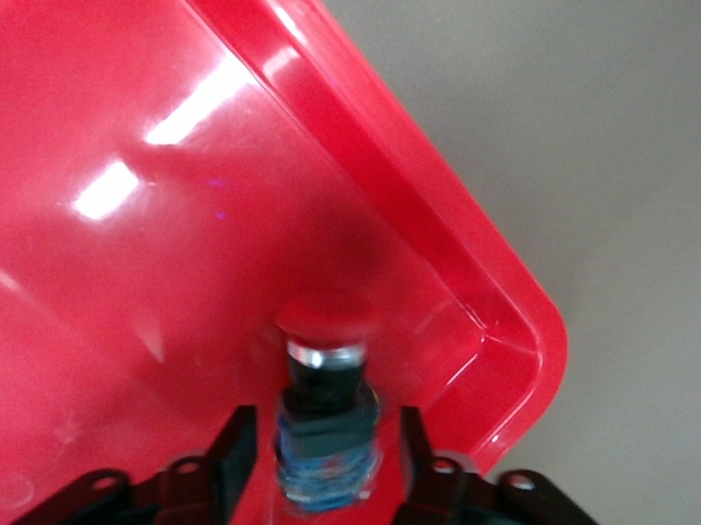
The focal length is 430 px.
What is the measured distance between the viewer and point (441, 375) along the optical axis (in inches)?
7.62

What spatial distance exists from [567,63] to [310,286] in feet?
0.464

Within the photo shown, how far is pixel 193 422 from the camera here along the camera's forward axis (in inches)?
6.56

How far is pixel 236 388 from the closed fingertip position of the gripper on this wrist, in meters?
0.039

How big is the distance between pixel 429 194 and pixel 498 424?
0.103m

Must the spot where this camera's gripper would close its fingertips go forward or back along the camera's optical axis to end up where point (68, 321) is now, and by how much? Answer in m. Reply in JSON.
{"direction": "back", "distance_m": 0.018}

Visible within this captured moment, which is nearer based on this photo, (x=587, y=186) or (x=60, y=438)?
(x=60, y=438)

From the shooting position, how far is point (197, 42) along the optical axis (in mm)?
137

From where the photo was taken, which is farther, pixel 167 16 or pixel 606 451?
pixel 606 451

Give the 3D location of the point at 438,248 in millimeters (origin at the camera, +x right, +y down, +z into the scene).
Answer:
(32, -7, 163)

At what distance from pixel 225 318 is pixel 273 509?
0.091 metres

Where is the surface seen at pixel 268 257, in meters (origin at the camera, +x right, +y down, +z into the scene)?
(-0.032, -0.004, 0.160)

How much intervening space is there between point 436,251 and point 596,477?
0.580ft

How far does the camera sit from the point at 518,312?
16.3cm

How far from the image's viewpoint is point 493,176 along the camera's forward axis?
0.585ft

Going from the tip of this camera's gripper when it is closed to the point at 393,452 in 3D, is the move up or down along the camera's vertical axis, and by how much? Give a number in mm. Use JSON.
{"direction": "down", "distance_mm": 23}

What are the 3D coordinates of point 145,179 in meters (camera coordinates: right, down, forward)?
(-0.070, -0.030, 0.143)

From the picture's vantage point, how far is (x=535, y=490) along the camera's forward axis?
10.2cm

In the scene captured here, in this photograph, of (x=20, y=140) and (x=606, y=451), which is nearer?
(x=20, y=140)

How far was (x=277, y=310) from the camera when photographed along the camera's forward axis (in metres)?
0.166

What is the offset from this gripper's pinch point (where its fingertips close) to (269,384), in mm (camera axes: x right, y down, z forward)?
(-24, -15, 8)

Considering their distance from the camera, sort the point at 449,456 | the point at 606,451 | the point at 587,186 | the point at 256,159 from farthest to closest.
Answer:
the point at 606,451 > the point at 587,186 > the point at 256,159 > the point at 449,456

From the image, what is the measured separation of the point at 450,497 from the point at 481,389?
0.093 m

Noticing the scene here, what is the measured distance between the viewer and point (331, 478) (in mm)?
159

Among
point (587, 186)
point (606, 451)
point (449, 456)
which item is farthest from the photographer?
point (606, 451)

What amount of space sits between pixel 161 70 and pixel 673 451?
324 millimetres

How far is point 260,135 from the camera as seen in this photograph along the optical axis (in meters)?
0.149
